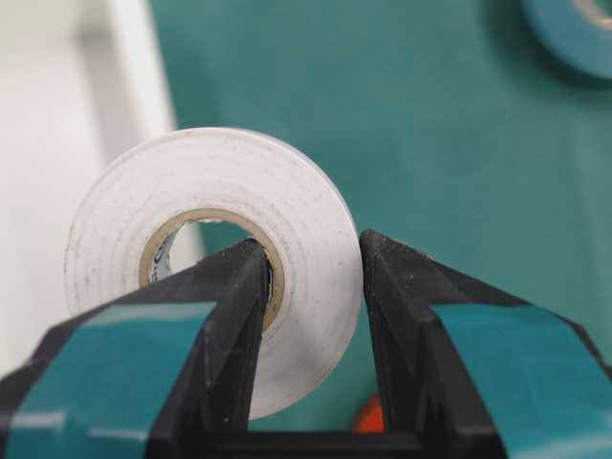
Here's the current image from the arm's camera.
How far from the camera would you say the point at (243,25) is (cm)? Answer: It's 24.6 cm away.
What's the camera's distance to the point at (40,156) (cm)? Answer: That's 25.1 cm.
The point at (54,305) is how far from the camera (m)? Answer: About 0.251 m.
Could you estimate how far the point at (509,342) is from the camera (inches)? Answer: 2.9 in.
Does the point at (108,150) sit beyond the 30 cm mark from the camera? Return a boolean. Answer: false
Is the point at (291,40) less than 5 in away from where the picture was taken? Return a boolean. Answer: false
